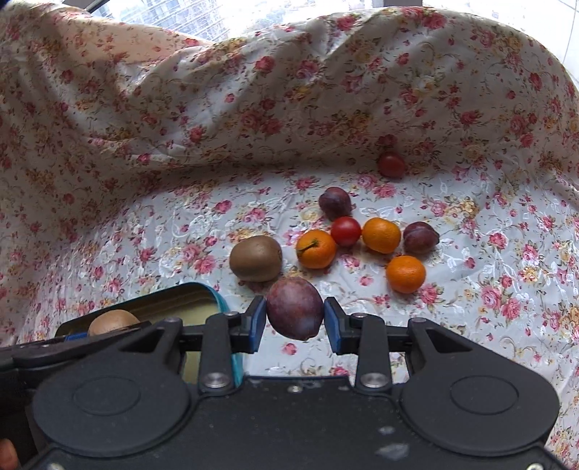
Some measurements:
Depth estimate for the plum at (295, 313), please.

12.4 centimeters

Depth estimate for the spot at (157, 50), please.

31.7 centimeters

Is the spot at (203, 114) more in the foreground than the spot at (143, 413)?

no

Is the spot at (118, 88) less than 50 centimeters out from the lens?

yes

